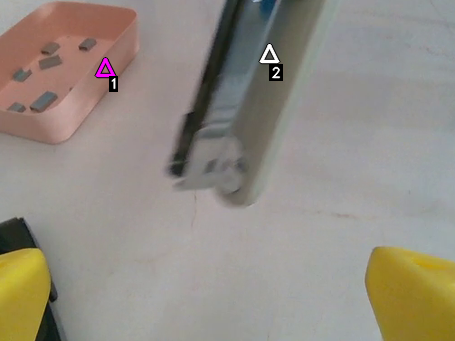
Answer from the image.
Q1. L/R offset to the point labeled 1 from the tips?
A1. left 3.8 inches

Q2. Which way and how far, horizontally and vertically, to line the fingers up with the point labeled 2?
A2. right 1.0 inches, up 1.5 inches

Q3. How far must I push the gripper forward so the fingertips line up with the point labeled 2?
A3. 2.9 inches

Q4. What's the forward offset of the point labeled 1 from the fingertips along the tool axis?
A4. 10.7 inches

